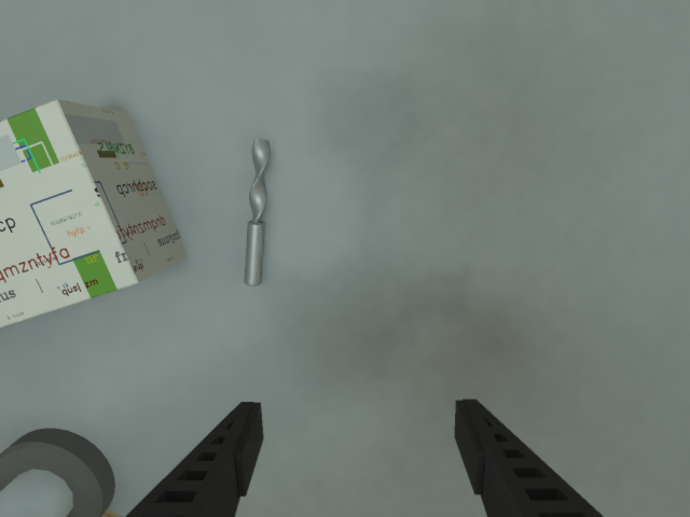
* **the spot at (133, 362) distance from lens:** 32.3 centimeters
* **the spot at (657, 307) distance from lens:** 29.5 centimeters
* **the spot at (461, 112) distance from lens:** 27.3 centimeters
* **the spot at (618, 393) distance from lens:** 31.0 centimeters
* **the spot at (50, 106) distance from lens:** 21.7 centimeters
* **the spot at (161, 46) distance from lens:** 27.3 centimeters
